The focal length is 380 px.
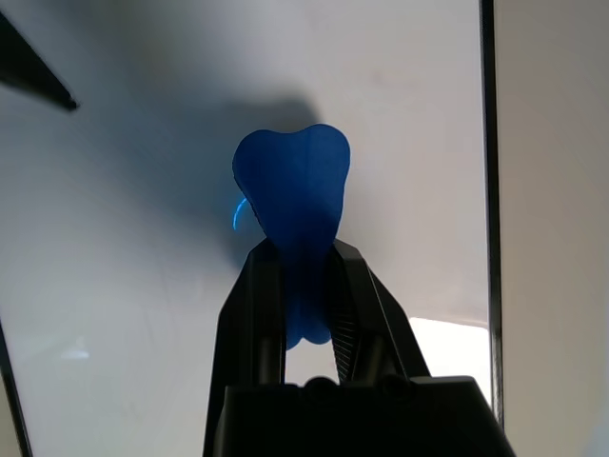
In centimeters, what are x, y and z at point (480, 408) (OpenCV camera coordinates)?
(3.1, 3.1, 6.5)

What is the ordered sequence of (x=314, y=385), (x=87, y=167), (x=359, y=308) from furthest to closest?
(x=87, y=167) > (x=359, y=308) > (x=314, y=385)

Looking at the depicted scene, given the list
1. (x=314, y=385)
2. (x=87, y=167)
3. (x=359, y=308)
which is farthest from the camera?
(x=87, y=167)

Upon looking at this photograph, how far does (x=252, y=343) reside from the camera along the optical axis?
0.265ft

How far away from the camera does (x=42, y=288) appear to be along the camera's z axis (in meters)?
0.163

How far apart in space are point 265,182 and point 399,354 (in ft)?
0.216

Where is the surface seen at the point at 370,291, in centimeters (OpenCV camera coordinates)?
(2.0, 1.8, 10.4)

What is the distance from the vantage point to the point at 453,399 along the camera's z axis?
2.62 inches

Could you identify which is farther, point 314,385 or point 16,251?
point 16,251

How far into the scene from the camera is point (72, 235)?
159 mm

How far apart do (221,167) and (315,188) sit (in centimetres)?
5.4

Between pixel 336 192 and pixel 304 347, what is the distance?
0.277 feet

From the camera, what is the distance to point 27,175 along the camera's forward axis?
15.0 centimetres

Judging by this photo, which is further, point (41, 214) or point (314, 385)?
point (41, 214)

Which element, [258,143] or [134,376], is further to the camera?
[134,376]

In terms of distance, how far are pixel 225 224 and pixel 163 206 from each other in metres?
0.027

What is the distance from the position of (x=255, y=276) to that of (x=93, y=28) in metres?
0.116

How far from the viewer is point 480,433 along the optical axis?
6.1cm

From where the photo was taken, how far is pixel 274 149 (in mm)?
120

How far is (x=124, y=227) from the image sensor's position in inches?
6.34

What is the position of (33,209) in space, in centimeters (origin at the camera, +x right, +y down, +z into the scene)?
(-11.0, -0.8, 15.3)

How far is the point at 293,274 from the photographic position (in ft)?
0.409

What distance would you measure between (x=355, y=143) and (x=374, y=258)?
0.183ft
